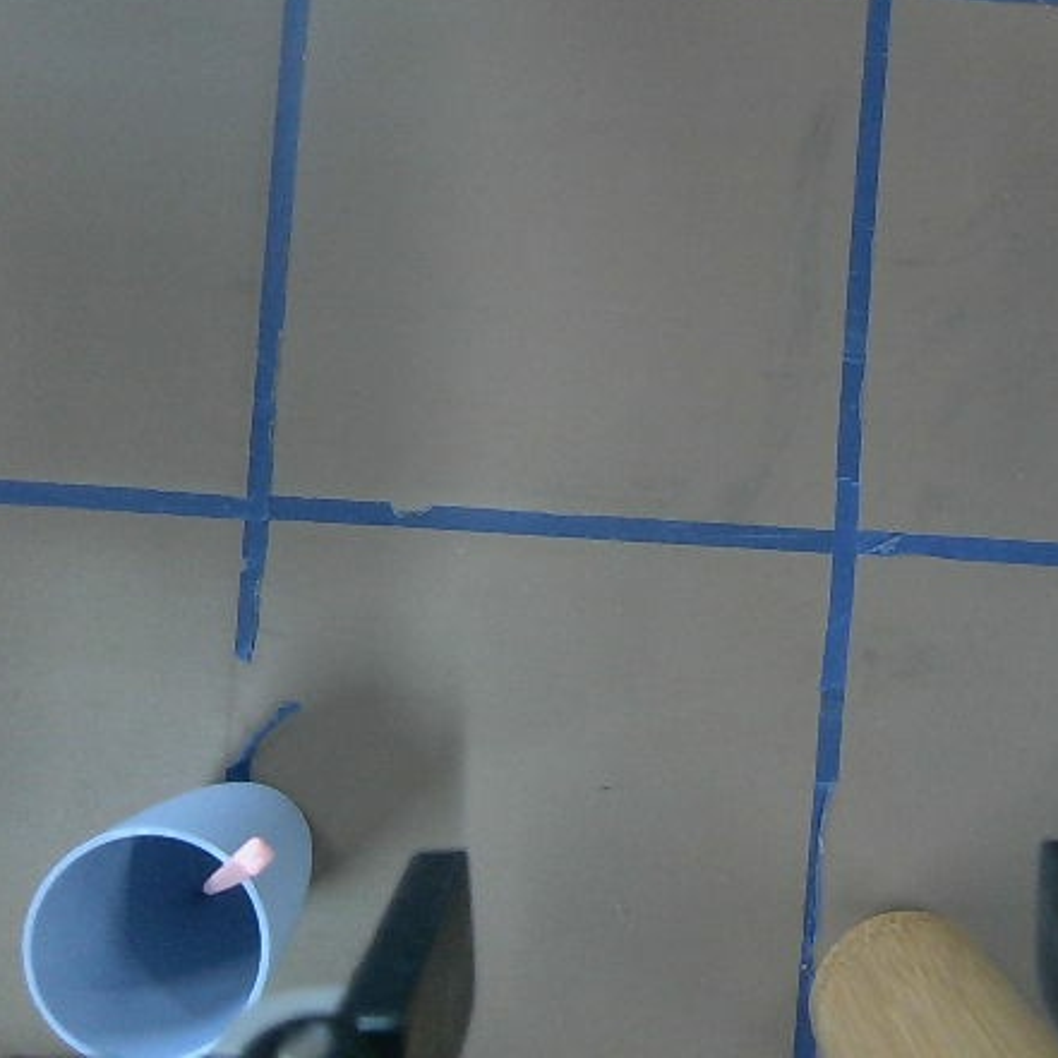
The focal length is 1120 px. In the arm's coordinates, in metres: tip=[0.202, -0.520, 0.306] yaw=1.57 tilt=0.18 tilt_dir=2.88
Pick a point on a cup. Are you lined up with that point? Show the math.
Cup: pixel (142, 963)
Where the gripper would land: (666, 664)
Offset right in the image ≈ -0.196 m
Offset up in the image ≈ -0.098 m
Image right, in the arm's axes = (cos(yaw), sin(yaw)) = (cos(1.57), sin(1.57)) = (0.001, 1.000)
Image up, in the arm's axes = (-sin(yaw), cos(yaw)) = (-1.000, 0.001)
Move = offset right × image right + offset up × image up = -0.196 × (0.001, 1.000) + (-0.098) × (-1.000, 0.001) = (0.098, -0.196) m
Goal = tip + move = (0.202, -0.520) + (0.098, -0.196) = (0.300, -0.716) m
Distance to move = √(0.098² + (-0.196)²) = 0.219 m
Lined up (within 0.02 m)? 0.219 ≥ 0.02, so no
